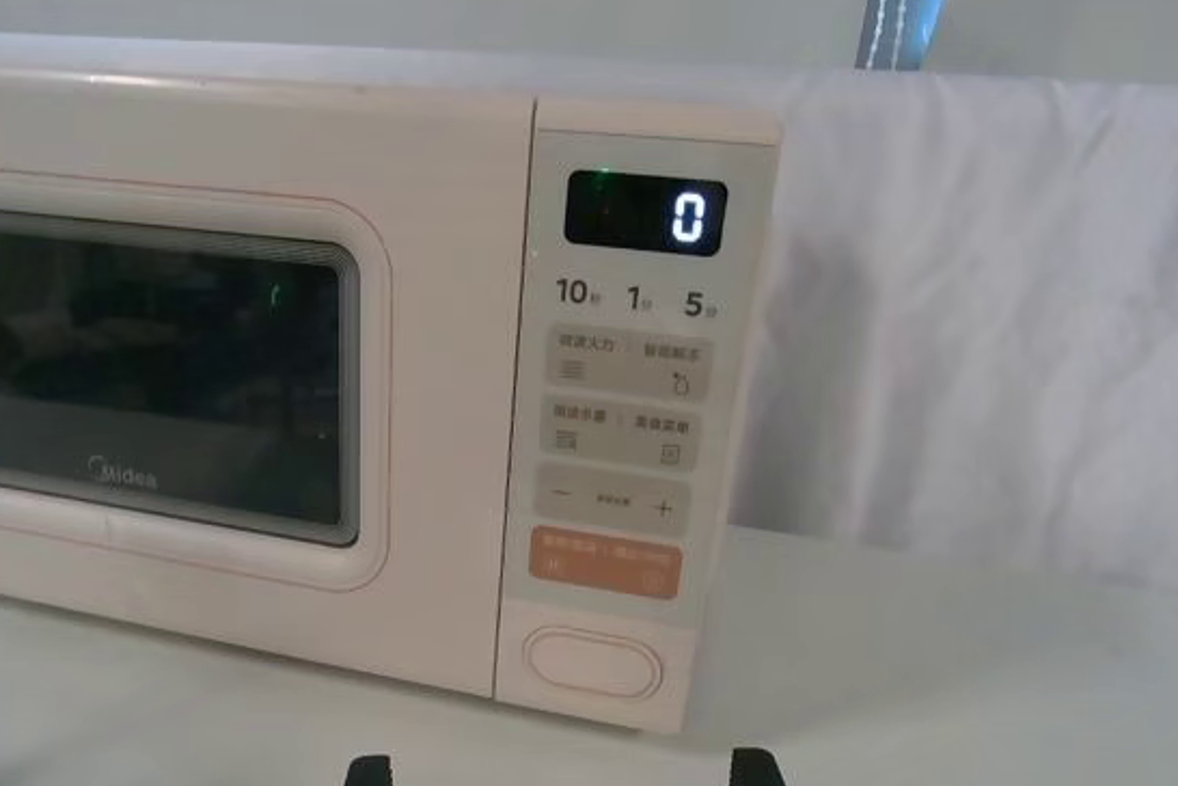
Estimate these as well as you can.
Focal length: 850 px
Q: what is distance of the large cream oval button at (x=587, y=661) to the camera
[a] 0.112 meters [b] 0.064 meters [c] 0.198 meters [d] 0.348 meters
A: [d]
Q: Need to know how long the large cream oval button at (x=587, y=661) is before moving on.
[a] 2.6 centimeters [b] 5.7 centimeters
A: [b]
